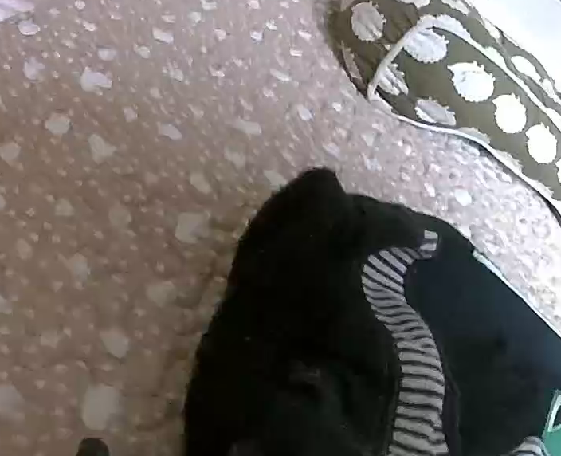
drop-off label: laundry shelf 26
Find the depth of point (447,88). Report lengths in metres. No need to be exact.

0.37

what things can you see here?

a black cloth item with striped trim, an olive fabric item with white spots, and a bit of something green on a speckled floor.

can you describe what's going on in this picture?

it's a view looking down at a speckled pinkish-brown floor. a black piece of fabric with a striped trim lies at the bottom, and an olive fabric item with pale spots is in the top right corner. a bit of something green just shows at the right edge.

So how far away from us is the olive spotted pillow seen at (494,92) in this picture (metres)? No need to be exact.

0.37

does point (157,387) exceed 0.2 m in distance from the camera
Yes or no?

no

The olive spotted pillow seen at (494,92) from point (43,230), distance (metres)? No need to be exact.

0.35

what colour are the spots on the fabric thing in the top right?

white

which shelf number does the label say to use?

shelf 26

